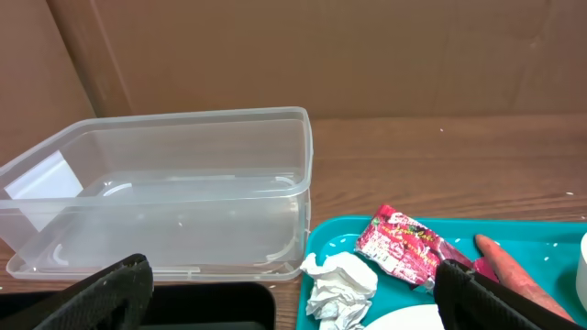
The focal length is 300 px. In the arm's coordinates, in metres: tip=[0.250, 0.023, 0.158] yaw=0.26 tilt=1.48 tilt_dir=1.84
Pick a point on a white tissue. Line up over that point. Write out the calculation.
White tissue: at (345, 279)
Spot straight below the gripper: below the image
Offset right in the image: about 0.035 m
Offset up in the image: about 0.098 m
Image right, in the arm's axes = (cos(yaw), sin(yaw)) = (cos(0.26), sin(0.26)) = (0.966, 0.257)
Image up, in the arm's axes = (-sin(yaw), cos(yaw)) = (-0.257, 0.966)
Move = offset right * image right + offset up * image up = 0.035 * (0.966, 0.257) + 0.098 * (-0.257, 0.966) = (0.009, 0.104) m
Goal = tip + move = (0.250, 0.023) + (0.009, 0.104) = (0.259, 0.127) m
Length of the move = sqrt(0.009^2 + 0.104^2) = 0.104 m
Lined up already (within 0.02 m)? 0.104 >= 0.02, so no
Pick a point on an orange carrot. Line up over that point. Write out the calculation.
Orange carrot: at (515, 278)
Spot straight below the gripper: below the image
Offset right in the image: about 0.179 m
Offset up in the image: about 0.100 m
Image right, in the arm's axes = (cos(yaw), sin(yaw)) = (cos(0.26), sin(0.26)) = (0.966, 0.257)
Image up, in the arm's axes = (-sin(yaw), cos(yaw)) = (-0.257, 0.966)
Move = offset right * image right + offset up * image up = 0.179 * (0.966, 0.257) + 0.100 * (-0.257, 0.966) = (0.147, 0.143) m
Goal = tip + move = (0.250, 0.023) + (0.147, 0.143) = (0.397, 0.166) m
Length of the move = sqrt(0.147^2 + 0.143^2) = 0.205 m
Lined up already (within 0.02 m)? 0.205 >= 0.02, so no
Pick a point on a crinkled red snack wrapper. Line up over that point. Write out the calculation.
Crinkled red snack wrapper: at (398, 242)
Spot straight below the gripper: below the image
Offset right in the image: about 0.095 m
Offset up in the image: about 0.148 m
Image right, in the arm's axes = (cos(yaw), sin(yaw)) = (cos(0.26), sin(0.26)) = (0.966, 0.257)
Image up, in the arm's axes = (-sin(yaw), cos(yaw)) = (-0.257, 0.966)
Move = offset right * image right + offset up * image up = 0.095 * (0.966, 0.257) + 0.148 * (-0.257, 0.966) = (0.054, 0.167) m
Goal = tip + move = (0.250, 0.023) + (0.054, 0.167) = (0.304, 0.190) m
Length of the move = sqrt(0.054^2 + 0.167^2) = 0.176 m
Lined up already (within 0.02 m)? 0.176 >= 0.02, so no
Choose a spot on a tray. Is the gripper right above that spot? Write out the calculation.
Tray: at (541, 243)
Spot straight below the gripper: below the image
Offset right in the image: about 0.246 m
Offset up in the image: about 0.155 m
Image right, in the arm's axes = (cos(yaw), sin(yaw)) = (cos(0.26), sin(0.26)) = (0.966, 0.257)
Image up, in the arm's axes = (-sin(yaw), cos(yaw)) = (-0.257, 0.966)
Move = offset right * image right + offset up * image up = 0.246 * (0.966, 0.257) + 0.155 * (-0.257, 0.966) = (0.198, 0.213) m
Goal = tip + move = (0.250, 0.023) + (0.198, 0.213) = (0.448, 0.236) m
Length of the move = sqrt(0.198^2 + 0.213^2) = 0.291 m
Lined up (within 0.02 m)? 0.291 >= 0.02, so no
